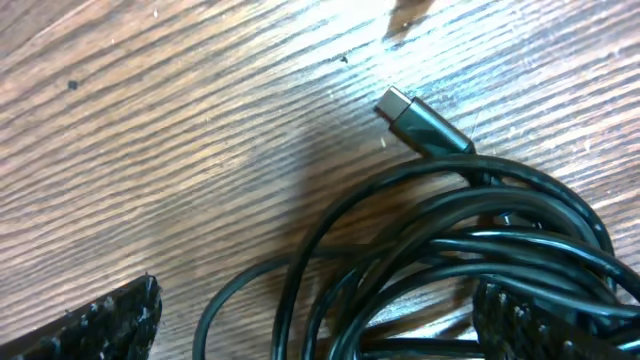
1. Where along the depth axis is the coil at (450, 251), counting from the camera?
It's about 4.1 inches away.
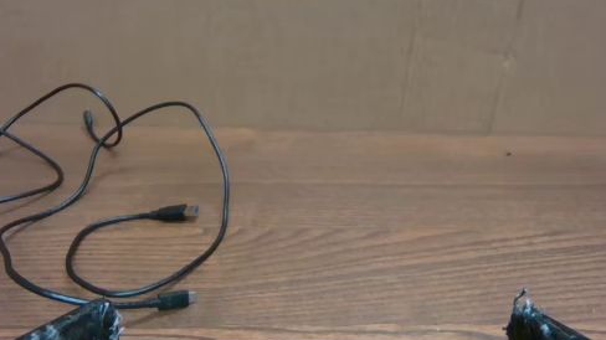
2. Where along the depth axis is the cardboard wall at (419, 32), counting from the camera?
It's about 22.2 inches away.
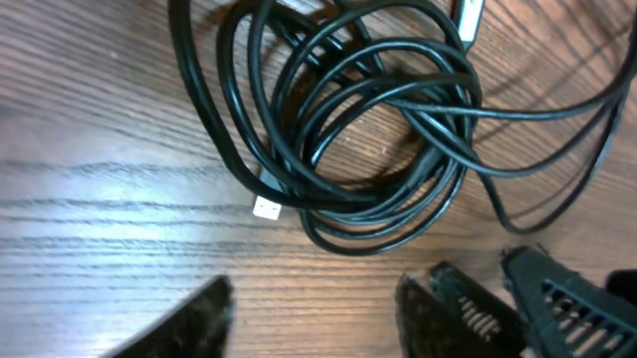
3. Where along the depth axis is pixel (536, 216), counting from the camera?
It's about 9.3 inches away.
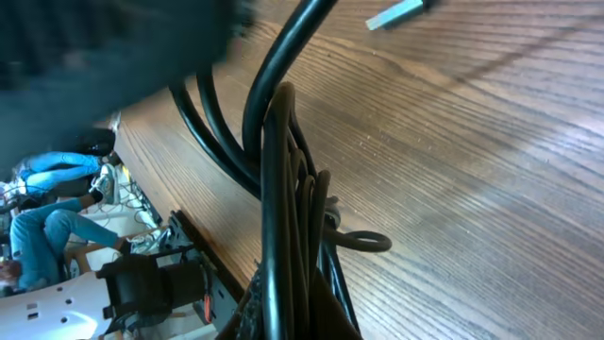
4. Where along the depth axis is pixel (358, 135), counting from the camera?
It's about 13.1 inches away.
